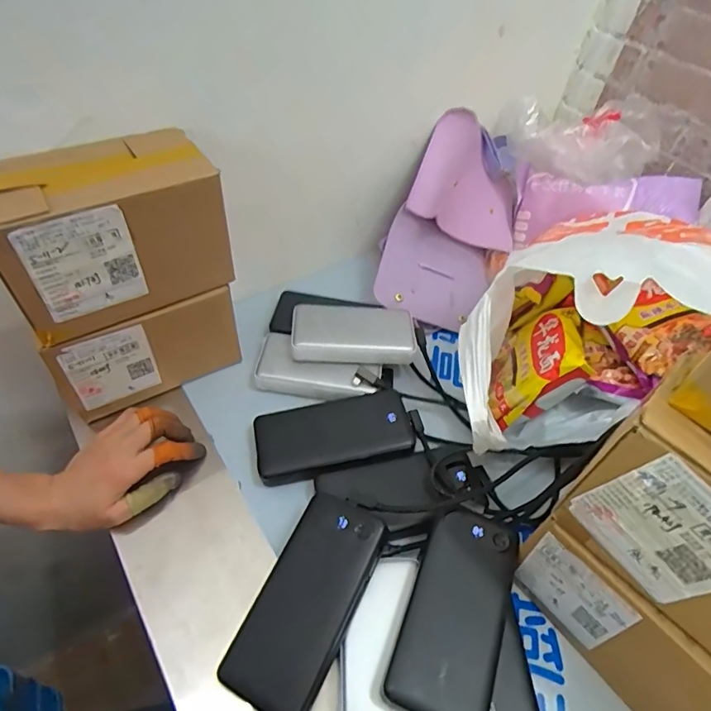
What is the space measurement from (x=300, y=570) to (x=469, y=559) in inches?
5.45

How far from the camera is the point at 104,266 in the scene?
0.391 m

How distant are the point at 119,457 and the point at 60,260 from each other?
0.183 m

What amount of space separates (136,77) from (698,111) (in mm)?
675

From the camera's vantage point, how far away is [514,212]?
69.4 centimetres

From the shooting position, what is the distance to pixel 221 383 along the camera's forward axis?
0.542 metres

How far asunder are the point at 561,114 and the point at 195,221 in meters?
0.649

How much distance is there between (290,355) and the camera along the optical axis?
53.9 centimetres

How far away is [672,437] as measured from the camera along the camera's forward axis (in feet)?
0.843

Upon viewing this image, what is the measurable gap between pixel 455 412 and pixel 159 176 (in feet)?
1.198

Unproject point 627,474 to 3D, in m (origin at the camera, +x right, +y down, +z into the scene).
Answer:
(0.160, 0.070, 0.282)

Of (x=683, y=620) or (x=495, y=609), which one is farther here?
(x=495, y=609)

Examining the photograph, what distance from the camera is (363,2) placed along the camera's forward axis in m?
0.404

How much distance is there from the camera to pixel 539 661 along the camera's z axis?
15.46 inches

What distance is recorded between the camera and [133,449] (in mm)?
447

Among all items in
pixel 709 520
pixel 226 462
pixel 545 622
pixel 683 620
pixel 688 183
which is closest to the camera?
pixel 709 520

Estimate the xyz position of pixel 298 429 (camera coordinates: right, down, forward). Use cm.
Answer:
(-5.9, 7.6, 49.4)

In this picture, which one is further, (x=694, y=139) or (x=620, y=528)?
(x=694, y=139)

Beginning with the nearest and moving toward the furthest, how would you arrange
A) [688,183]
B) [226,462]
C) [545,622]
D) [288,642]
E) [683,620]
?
[683,620]
[288,642]
[545,622]
[226,462]
[688,183]

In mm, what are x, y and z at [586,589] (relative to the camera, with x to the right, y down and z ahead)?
(169, 171, 352)

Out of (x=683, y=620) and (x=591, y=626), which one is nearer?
(x=683, y=620)

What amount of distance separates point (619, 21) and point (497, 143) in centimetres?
21.6

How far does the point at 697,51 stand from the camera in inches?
23.59
